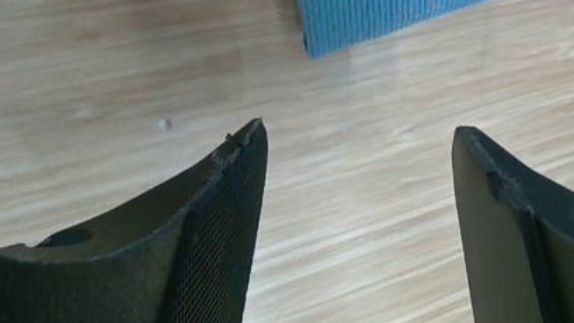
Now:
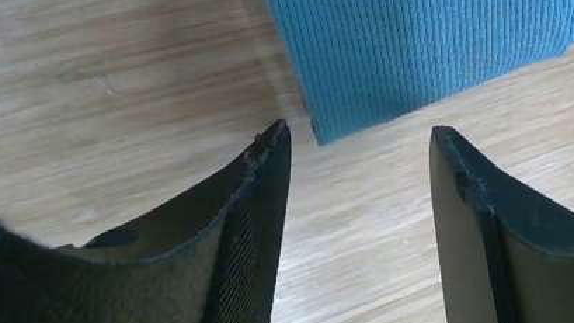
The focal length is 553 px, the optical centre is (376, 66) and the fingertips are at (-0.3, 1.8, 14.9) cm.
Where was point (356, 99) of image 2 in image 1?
[350, 11]
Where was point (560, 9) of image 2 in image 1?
out of view
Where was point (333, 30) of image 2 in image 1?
out of view
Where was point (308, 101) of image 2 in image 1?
[303, 12]
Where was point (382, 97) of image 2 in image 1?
[374, 10]
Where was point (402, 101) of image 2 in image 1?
[391, 16]
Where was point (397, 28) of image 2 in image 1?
out of view
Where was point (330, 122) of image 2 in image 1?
[323, 34]
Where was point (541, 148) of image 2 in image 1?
[510, 91]
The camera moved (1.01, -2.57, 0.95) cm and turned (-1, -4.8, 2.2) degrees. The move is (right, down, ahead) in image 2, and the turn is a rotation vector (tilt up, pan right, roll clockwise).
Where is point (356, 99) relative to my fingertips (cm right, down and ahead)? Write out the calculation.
Match in image 1: (350, 11)
Lens distortion: small
Without the rotation = (350, 11) rotated by (1, 4.8, -2.2) degrees = (394, 1)
Shift in y = 1 − 99 = -98 px
Pixels from centre = 1 − 66 = -65 px
Depth = (focal length × move down − pixels from centre × move ahead) / shift = (553 × (-2.57) − (-65) × 0.95) / (-98) = (-1421.21 − (-61.75)) / (-98) = -1359.46 / (-98) = 13.9 cm
Right of the camera = (x − centre x) × depth / focal length = (356 − 376) × 13.9 / 553 = -0.5 cm
Down from the camera = (y − centre y) × depth / focal length = (99 − 66) × 13.9 / 553 = 0.8 cm
From the fingertips = (right, down, depth) − fingertips = (-0.5, 0.8, 13.9) − (-0.3, 1.8, 14.9) = (-0.2, -1.0, -1.0) cm
If I closed now, would that point be between the fingertips? maybe
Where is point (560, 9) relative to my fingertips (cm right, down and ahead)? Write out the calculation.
Match in image 1: out of view, so can't triangulate
Depth by eye ≈ 13.9 cm
Right of the camera = (x − centre x) × depth / focal length = (560 − 376) × 13.9 / 553 = 4.6 cm
Down from the camera = (y − centre y) × depth / focal length = (9 − 66) × 13.9 / 553 = -1.4 cm
From the fingertips = (right, down, depth) − fingertips = (4.6, -1.4, 13.9) − (-0.3, 1.8, 14.9) = (4.9, -3.2, -1.0) cm
If I closed now, would that point be between the fingertips? no
